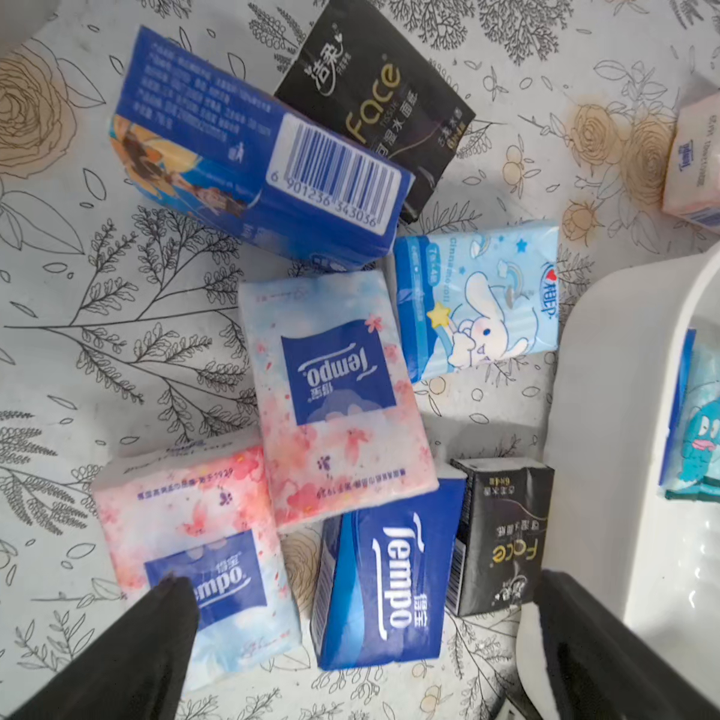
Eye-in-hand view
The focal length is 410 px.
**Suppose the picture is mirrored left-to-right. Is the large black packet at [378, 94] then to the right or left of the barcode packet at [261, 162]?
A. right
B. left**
B.

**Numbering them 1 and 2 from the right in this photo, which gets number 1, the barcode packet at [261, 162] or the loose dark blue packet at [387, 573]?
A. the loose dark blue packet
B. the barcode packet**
A.

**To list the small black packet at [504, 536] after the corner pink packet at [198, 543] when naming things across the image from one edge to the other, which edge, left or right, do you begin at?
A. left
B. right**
A.

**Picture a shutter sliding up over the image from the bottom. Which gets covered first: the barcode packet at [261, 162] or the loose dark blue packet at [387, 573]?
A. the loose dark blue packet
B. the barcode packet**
A.

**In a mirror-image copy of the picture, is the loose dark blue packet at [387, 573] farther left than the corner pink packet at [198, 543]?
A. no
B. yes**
B.

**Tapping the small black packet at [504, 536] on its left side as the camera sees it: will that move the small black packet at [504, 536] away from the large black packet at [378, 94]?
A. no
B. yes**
B.

